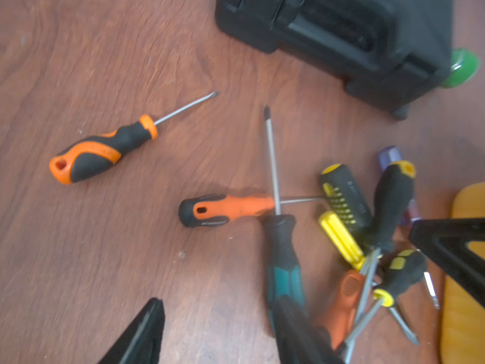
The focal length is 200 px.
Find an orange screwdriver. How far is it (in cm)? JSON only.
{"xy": [210, 210], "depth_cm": 16.0}
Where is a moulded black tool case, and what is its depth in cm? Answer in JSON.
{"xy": [382, 43], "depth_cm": 19.5}
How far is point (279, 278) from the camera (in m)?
0.165
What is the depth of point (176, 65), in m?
0.201
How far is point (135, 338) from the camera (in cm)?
6.6
